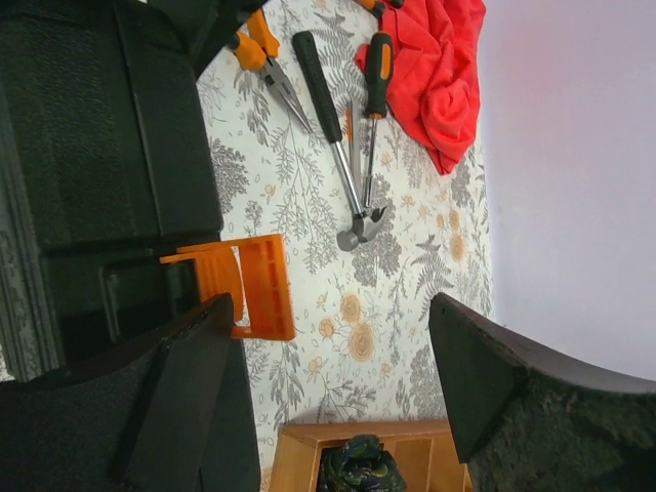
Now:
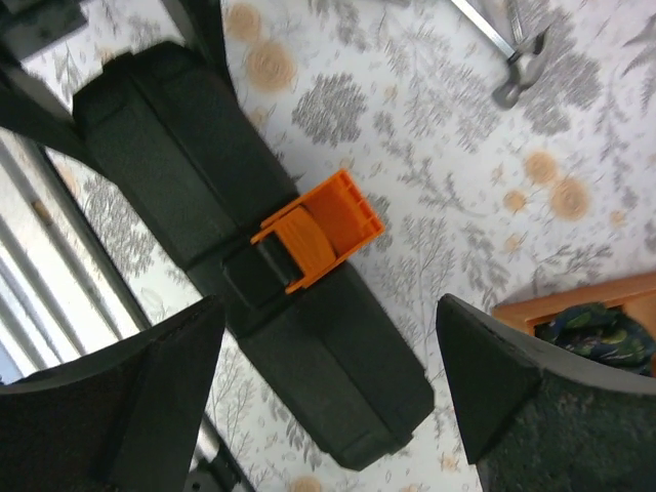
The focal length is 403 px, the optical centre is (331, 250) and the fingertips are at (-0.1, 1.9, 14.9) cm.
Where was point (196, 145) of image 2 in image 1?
[153, 125]
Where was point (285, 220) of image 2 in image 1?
[209, 255]
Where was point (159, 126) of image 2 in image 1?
[121, 78]
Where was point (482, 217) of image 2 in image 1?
[300, 333]
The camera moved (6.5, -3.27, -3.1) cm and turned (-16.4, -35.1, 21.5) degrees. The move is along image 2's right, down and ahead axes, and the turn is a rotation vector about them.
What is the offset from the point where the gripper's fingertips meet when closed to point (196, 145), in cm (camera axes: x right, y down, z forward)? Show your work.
Same point in image 1: (153, 125)
Lens distortion: small
Without the rotation = (153, 125) rotated by (16.4, 35.1, -21.5) degrees = (346, 36)
Parallax in x = 346 - 196 = 150 px
Pixels from centre = 346 - 331 = 15 px
Depth = (focal length × move right - pixels from centre × move ahead) / parallax = (403 × 6.5 - 15 × (-3.1)) / 150 = (2619.5 - (-46.5)) / 150 = 2666 / 150 = 17.8 cm
Right of the camera = (x - centre x) × depth / focal length = (196 - 331) × 17.8 / 403 = -6.0 cm
Down from the camera = (y - centre y) × depth / focal length = (145 - 250) × 17.8 / 403 = -4.6 cm
Offset = (right, down, depth) - fingertips = (-6.0, -4.6, 17.8) - (-0.1, 1.9, 14.9) = (-5.9, -6.5, 2.9) cm
Is that point where the fingertips would close? no
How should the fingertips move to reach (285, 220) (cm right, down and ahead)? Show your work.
Same point in image 1: (209, 255)
Lens distortion: small
Without the rotation = (209, 255) rotated by (16.4, 35.1, -21.5) degrees = (447, 134)
Parallax in x = 447 - 285 = 162 px
Pixels from centre = 447 - 331 = 116 px
Depth = (focal length × move right - pixels from centre × move ahead) / parallax = (403 × 6.5 - 116 × (-3.1)) / 162 = (2619.5 - (-359.6)) / 162 = 2979.1 / 162 = 18.4 cm
Right of the camera = (x - centre x) × depth / focal length = (285 - 331) × 18.4 / 403 = -2.1 cm
Down from the camera = (y - centre y) × depth / focal length = (220 - 250) × 18.4 / 403 = -1.4 cm
Offset = (right, down, depth) - fingertips = (-2.1, -1.4, 18.4) - (-0.1, 1.9, 14.9) = (-2.0, -3.3, 3.5) cm
Is that point where the fingertips would close? no
